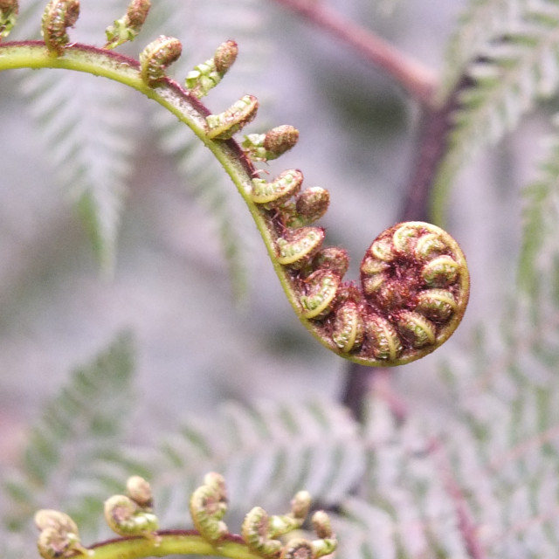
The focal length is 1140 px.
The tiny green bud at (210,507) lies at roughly 9.3 inches from the camera.
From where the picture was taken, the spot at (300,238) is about 8.8 inches away.
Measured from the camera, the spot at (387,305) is 9.0 inches away.
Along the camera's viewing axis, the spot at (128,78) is 8.5 inches out.
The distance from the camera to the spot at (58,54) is 8.4 inches.
